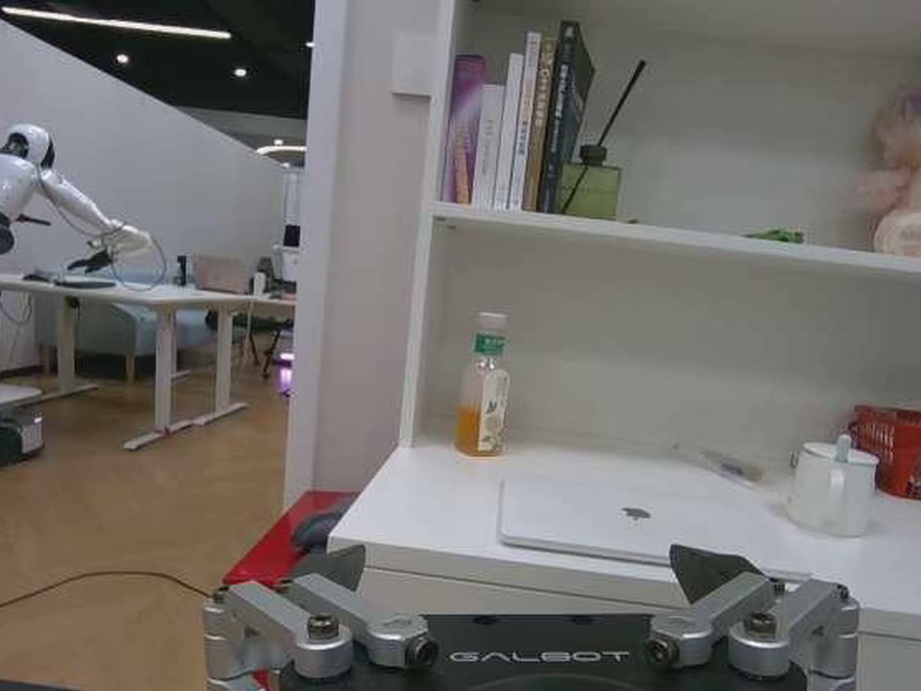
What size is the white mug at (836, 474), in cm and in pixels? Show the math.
Physical span ~ 12.1 cm
Endpoints: (822, 533), (846, 436)
Span in the image = sqrt((846 - 822)**2 + (533 - 436)**2) = 100 px
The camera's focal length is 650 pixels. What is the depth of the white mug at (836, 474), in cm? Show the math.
Distance from the camera = focal length * physical span / span in the image = 650 * 12.1 / 100 = 78.7 cm
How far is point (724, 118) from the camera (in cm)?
105.4
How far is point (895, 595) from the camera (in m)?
0.620
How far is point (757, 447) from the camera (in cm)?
114.9
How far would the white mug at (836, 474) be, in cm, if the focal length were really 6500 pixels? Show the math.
Distance from the camera = focal length * physical span / span in the image = 6500 * 12.1 / 100 = 786.5 cm
